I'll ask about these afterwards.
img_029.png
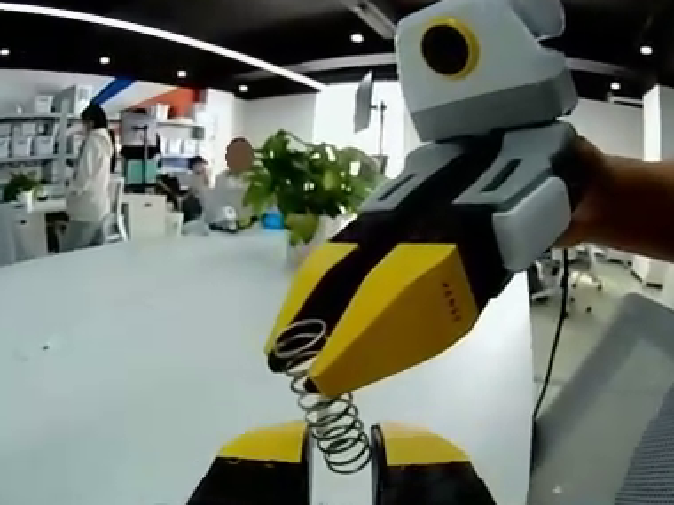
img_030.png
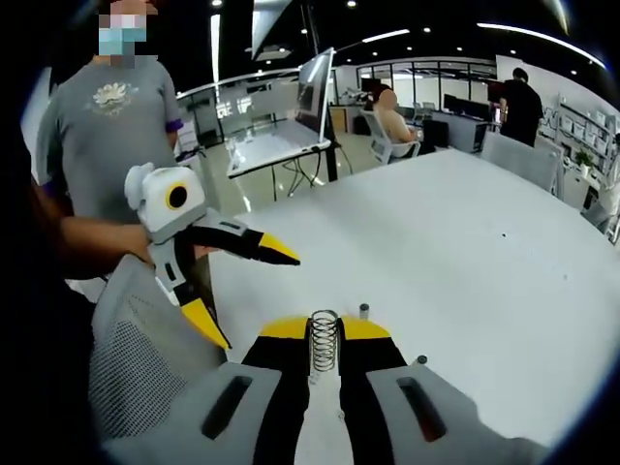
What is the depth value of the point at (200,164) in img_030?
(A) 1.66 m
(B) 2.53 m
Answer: A
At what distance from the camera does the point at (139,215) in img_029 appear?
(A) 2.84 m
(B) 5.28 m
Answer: A
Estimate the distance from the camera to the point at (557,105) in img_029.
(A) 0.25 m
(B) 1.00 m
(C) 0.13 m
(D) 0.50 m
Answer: C
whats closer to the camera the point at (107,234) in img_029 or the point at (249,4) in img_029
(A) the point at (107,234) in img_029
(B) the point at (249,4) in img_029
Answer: A
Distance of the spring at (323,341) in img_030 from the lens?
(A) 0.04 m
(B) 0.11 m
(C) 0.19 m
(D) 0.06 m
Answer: B
